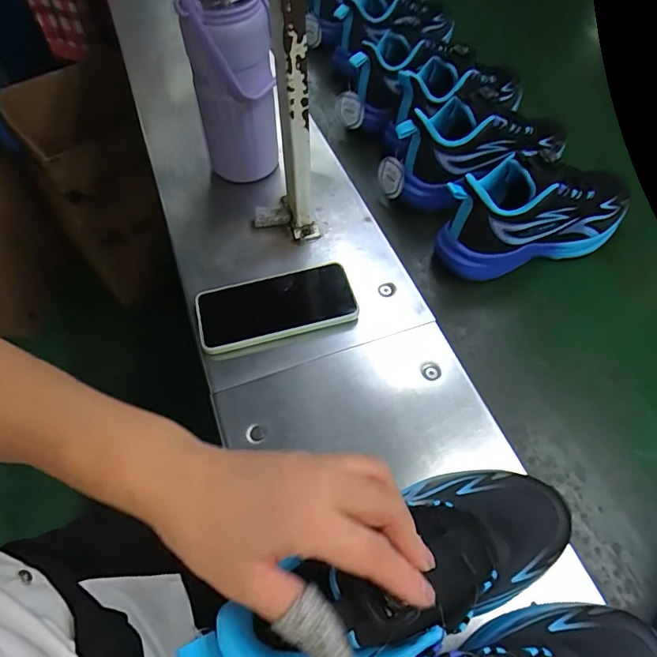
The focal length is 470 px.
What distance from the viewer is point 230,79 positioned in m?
0.49

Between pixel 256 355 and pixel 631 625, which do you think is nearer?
pixel 631 625

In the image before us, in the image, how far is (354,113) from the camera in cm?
69.4

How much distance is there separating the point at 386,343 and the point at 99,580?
31.6 centimetres

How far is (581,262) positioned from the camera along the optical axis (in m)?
0.56

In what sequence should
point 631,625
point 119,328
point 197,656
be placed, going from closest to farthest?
point 197,656
point 631,625
point 119,328

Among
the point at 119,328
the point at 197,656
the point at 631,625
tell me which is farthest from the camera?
the point at 119,328

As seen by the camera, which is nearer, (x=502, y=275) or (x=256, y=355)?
(x=256, y=355)

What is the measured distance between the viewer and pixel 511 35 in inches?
42.10

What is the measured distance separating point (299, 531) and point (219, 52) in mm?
457

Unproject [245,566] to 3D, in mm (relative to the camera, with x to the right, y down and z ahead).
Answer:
(-39, 111, 221)

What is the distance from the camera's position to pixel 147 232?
3.902 ft

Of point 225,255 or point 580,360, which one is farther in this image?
point 225,255

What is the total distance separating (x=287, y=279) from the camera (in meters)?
0.52

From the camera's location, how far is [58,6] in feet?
3.51

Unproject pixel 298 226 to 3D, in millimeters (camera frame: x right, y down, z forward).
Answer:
(-37, -123, 573)

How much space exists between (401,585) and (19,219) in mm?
1183

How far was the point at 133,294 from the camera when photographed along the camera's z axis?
1317 millimetres

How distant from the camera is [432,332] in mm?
493

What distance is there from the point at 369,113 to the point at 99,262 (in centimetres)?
86.0

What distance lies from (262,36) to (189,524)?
476 mm

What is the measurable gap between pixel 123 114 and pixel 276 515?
1085mm

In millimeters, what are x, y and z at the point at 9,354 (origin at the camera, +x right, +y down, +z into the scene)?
(-179, 14, 267)
